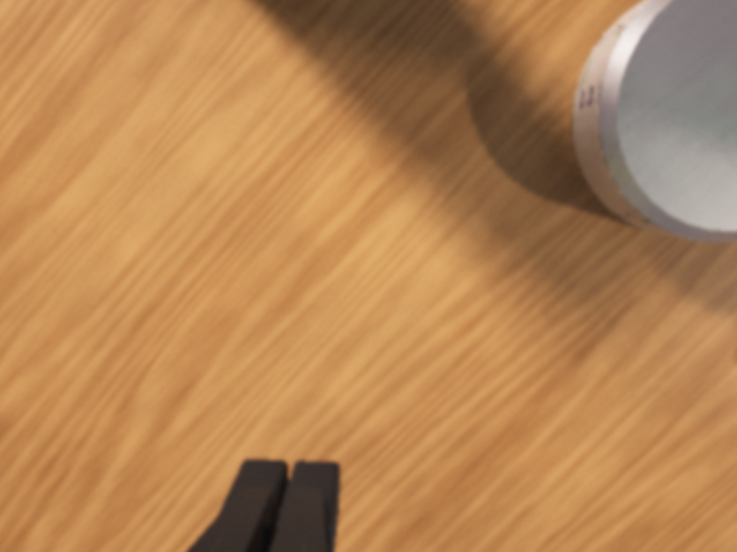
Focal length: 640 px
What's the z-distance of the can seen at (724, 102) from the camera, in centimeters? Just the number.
20.0
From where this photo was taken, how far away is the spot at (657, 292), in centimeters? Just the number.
24.4
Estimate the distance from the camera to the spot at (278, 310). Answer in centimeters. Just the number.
24.4
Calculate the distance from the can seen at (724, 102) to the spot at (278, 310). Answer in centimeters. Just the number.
16.3
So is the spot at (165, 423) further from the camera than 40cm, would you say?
no
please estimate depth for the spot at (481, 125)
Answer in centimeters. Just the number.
23.5
